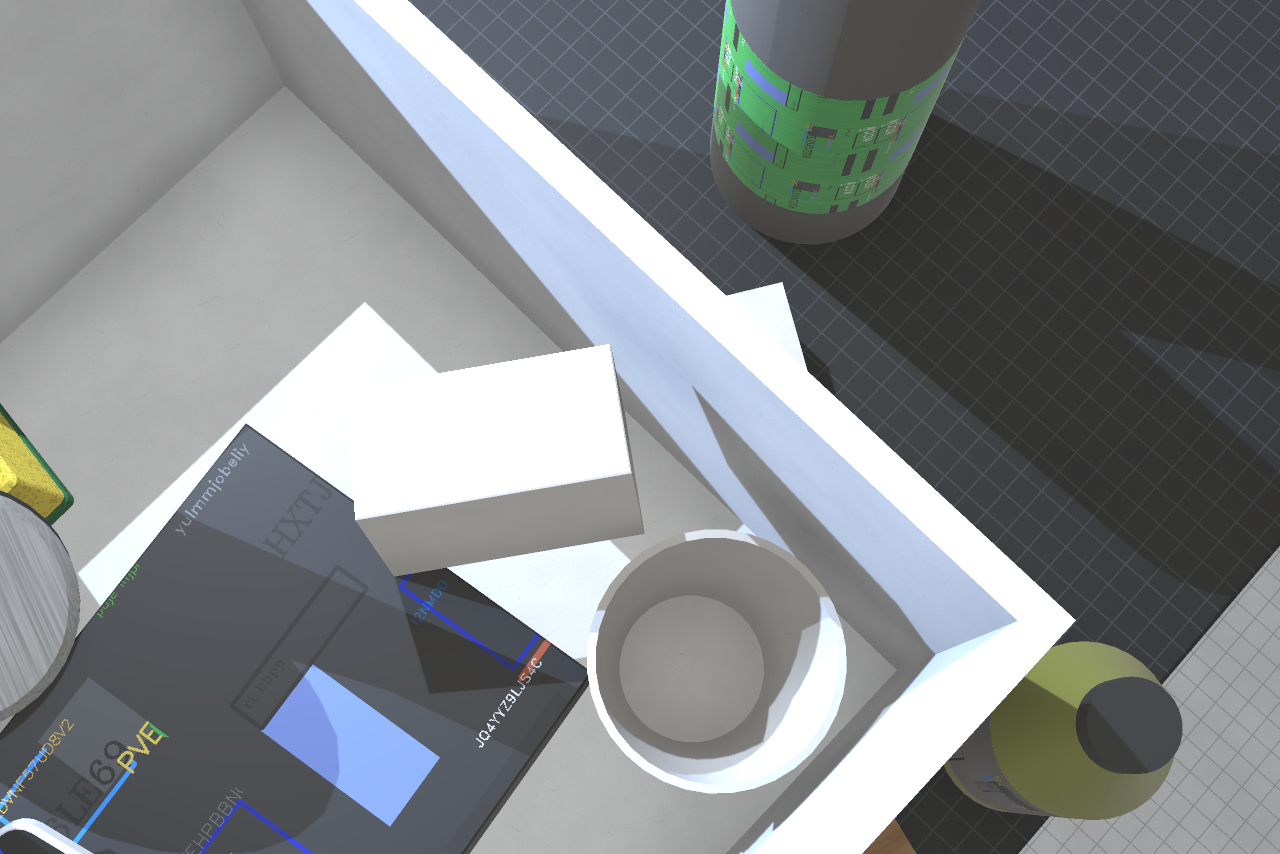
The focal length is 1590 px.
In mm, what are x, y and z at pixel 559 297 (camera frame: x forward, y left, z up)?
(610, 31, 50)

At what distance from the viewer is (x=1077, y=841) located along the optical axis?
49.16 inches

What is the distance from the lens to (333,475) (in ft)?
2.247

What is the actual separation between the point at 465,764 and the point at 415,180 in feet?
0.796

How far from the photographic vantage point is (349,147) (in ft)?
2.352

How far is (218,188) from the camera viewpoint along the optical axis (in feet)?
2.338

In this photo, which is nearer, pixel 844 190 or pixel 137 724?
pixel 137 724

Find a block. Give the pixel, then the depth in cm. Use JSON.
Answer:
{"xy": [493, 461], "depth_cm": 51.8}

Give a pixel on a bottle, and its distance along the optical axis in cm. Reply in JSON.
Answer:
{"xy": [1073, 738], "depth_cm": 51.7}

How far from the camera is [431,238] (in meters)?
0.708

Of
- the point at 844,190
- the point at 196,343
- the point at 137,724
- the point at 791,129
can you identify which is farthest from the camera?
the point at 196,343

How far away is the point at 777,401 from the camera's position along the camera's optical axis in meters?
0.474

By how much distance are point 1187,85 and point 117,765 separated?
540 mm

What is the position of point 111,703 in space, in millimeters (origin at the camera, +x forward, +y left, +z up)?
(554, 184, -96)

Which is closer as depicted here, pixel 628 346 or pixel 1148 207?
pixel 628 346

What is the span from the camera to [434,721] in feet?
1.827

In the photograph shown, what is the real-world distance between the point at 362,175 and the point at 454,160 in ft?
0.530

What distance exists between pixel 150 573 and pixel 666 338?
0.204 metres

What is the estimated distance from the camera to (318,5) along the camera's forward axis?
0.541 metres
